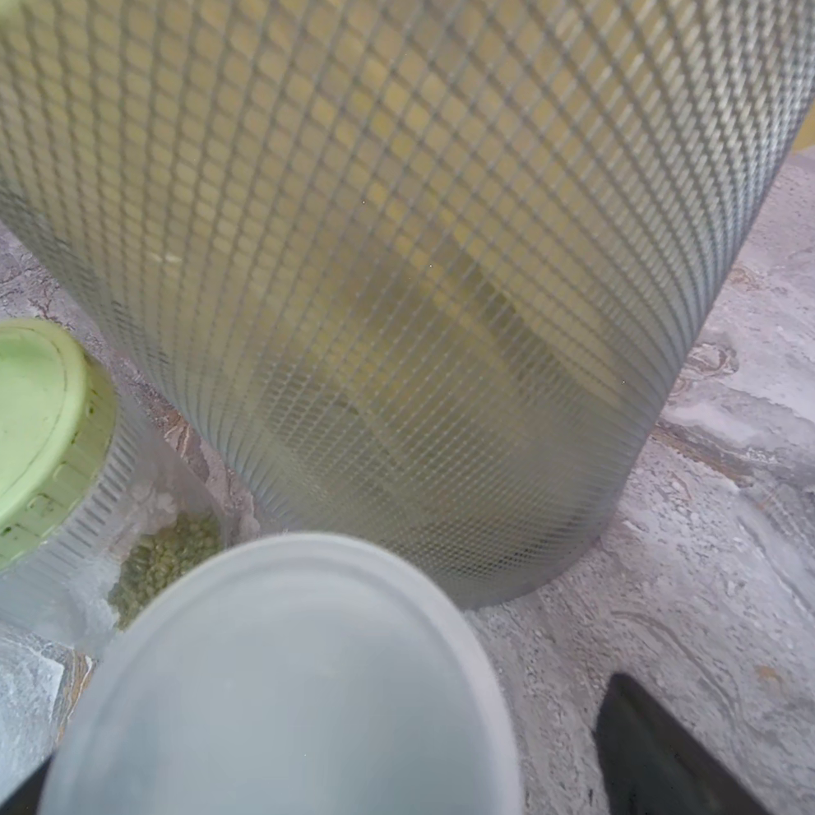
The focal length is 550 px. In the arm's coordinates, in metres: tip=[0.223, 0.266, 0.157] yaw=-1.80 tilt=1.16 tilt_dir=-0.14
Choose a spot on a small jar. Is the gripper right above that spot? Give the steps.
Small jar: pixel (14, 490)
Where the gripper would land: (448, 805)
Error right in the image ≈ -0.102 m
Error up in the image ≈ 0.055 m
Image right, in the arm's axes = (cos(yaw), sin(yaw)) = (cos(-1.80), sin(-1.80)) = (-0.227, -0.974)
Image up, in the arm's axes = (-sin(yaw), cos(yaw)) = (0.974, -0.227)
Move = error right × image right + error up × image up = -0.102 × (-0.227, -0.974) + 0.055 × (0.974, -0.227) = (0.077, 0.087) m
Target = tip + move = (0.223, 0.266) + (0.077, 0.087) = (0.300, 0.353) m
Length of the move = √(0.077² + 0.087²) = 0.116 m
Lined up (within 0.02 m)? 0.116 ≥ 0.02, so no
